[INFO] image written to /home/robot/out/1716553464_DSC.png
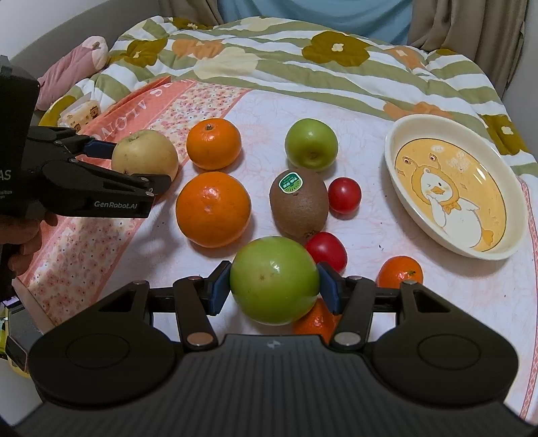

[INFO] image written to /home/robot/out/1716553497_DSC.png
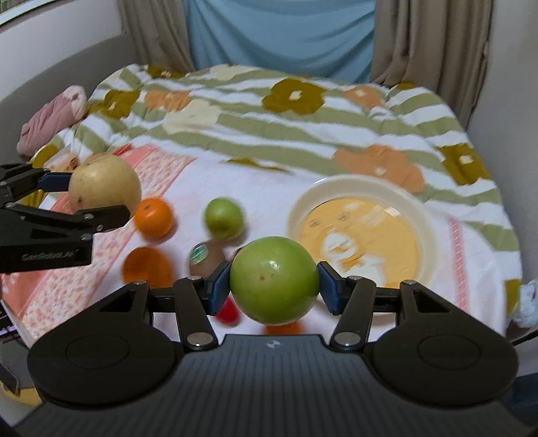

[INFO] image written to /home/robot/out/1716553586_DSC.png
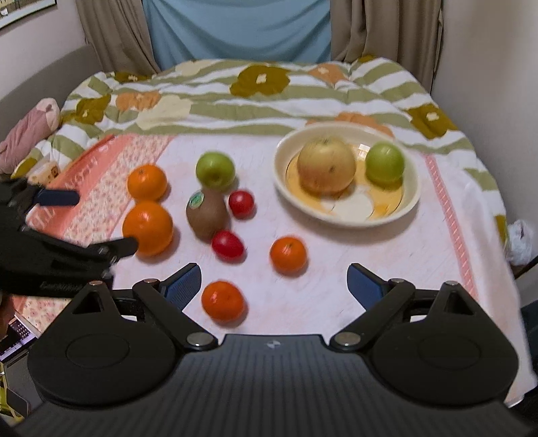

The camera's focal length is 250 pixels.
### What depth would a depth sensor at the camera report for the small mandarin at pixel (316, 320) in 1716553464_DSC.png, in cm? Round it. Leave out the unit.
15

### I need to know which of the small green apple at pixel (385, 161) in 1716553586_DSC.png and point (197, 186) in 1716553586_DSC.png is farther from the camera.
point (197, 186) in 1716553586_DSC.png

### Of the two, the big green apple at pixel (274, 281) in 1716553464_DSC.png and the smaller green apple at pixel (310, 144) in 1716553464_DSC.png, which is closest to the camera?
big green apple

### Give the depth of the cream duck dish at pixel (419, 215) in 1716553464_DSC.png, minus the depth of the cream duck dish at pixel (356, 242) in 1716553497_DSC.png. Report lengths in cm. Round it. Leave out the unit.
-12

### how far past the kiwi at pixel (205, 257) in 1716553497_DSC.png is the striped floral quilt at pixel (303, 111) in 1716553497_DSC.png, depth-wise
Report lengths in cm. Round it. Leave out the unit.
60

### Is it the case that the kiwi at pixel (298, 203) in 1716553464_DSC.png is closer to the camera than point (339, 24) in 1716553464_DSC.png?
Yes

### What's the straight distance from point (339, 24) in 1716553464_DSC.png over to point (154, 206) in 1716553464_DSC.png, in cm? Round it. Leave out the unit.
145

